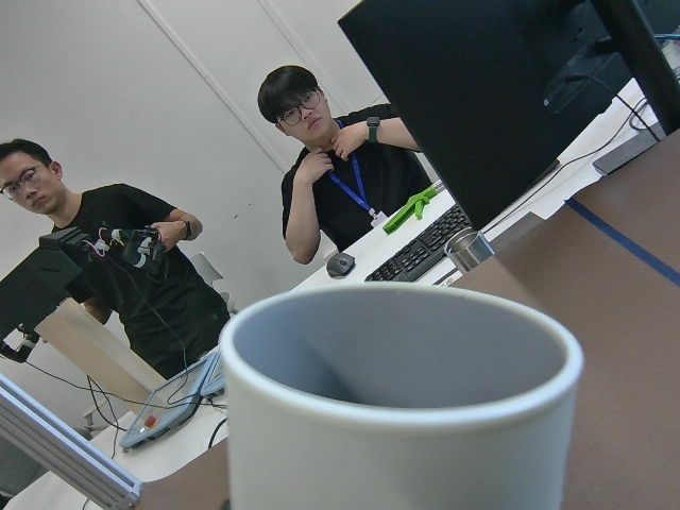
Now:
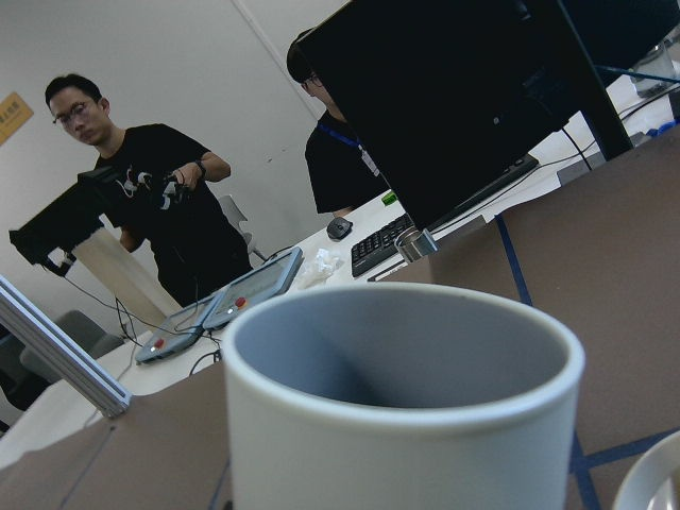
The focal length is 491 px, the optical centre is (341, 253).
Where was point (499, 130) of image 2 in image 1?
[549, 113]
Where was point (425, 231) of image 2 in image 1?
[480, 232]
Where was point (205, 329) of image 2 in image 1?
[204, 396]
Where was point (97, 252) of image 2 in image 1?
[65, 326]
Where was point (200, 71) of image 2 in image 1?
[155, 132]
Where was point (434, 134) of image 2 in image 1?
[485, 121]
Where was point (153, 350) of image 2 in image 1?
[143, 430]
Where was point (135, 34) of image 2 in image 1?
[83, 100]
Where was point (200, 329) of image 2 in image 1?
[198, 397]
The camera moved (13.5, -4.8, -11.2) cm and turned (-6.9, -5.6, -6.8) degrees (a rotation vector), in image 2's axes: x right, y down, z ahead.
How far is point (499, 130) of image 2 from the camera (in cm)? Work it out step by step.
Match in image 1: (549, 113)
Lens distortion: small
With the camera's turn undone = (549, 113) rotated by (6.9, 5.6, 6.8) degrees = (639, 69)
Disparity in x = 639 - 499 = 140 px
Pixels from centre = 639 - 341 = 298 px
Depth = (focal length · move right - pixels from centre · move ahead) / disparity = (491 · 13.5 - 298 · (-11.2)) / 140 = (6628.5 - (-3337.6)) / 140 = 9966.1 / 140 = 71.2 cm
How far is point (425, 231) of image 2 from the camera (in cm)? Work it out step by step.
Match in image 1: (480, 232)
Lens distortion: small
With the camera's turn undone = (480, 232) rotated by (6.9, 5.6, 6.8) degrees = (540, 191)
Disparity in x = 540 - 425 = 115 px
Pixels from centre = 540 - 341 = 199 px
Depth = (focal length · move right - pixels from centre · move ahead) / disparity = (491 · 13.5 - 199 · (-11.2)) / 115 = (6628.5 - (-2228.8)) / 115 = 8857.3 / 115 = 77.0 cm
